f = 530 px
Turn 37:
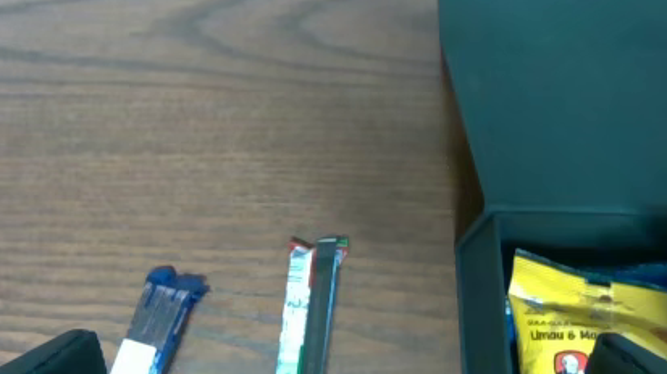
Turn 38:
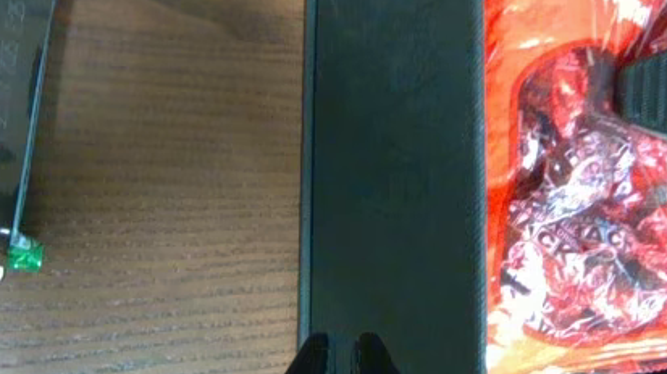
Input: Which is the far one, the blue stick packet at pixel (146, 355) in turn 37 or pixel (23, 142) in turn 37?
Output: That's pixel (23, 142) in turn 37.
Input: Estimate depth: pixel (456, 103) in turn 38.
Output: 117 millimetres from the camera.
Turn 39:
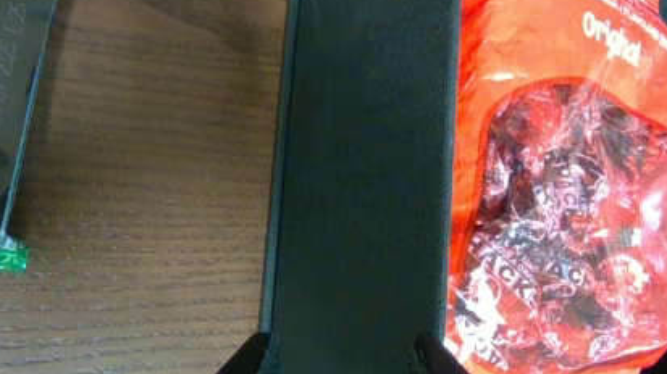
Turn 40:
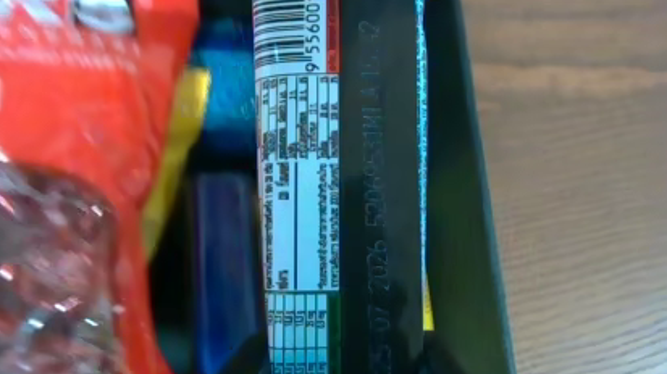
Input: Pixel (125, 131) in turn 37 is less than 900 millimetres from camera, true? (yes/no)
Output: yes
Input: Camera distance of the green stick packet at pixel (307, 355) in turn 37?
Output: It's about 312 millimetres away.
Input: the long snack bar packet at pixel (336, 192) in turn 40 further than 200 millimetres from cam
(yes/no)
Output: no
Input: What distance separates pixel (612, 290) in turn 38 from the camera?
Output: 136 millimetres or so.
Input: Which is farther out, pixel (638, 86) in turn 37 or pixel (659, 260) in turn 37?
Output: Pixel (638, 86) in turn 37, by depth.
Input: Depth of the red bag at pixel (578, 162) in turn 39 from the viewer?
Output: 134 millimetres, roughly.
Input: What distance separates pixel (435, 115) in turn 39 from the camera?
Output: About 108 millimetres.
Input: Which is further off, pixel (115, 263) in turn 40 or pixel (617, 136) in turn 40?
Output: Pixel (617, 136) in turn 40, I'd say.
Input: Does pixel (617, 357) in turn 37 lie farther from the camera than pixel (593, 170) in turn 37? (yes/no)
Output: no
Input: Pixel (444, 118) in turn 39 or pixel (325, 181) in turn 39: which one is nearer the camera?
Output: Pixel (444, 118) in turn 39 is closer.
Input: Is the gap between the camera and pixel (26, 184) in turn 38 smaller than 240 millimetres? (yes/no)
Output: yes
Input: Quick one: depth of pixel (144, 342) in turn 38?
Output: It's about 152 millimetres away.
